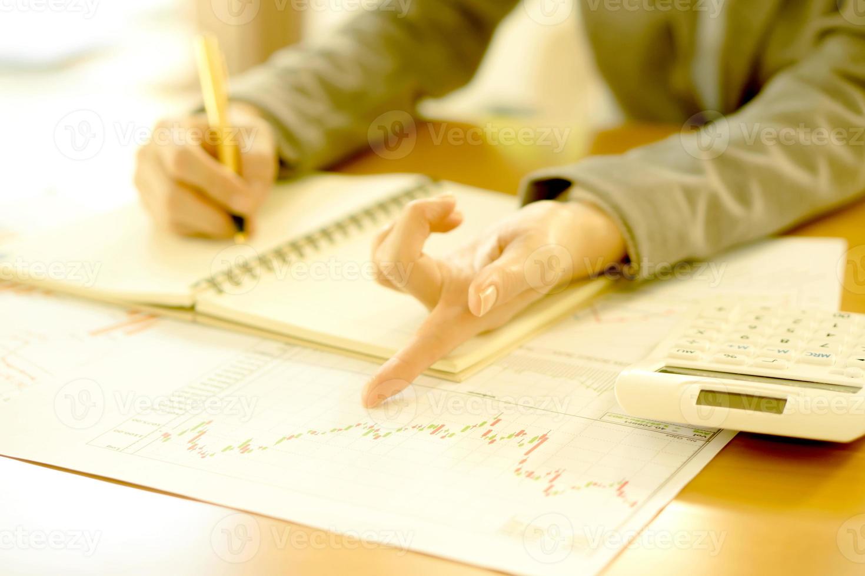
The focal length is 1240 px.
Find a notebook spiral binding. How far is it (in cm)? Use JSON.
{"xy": [311, 241], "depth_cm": 70.4}
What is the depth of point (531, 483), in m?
0.480
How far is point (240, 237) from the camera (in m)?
0.722
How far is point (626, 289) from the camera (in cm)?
64.8
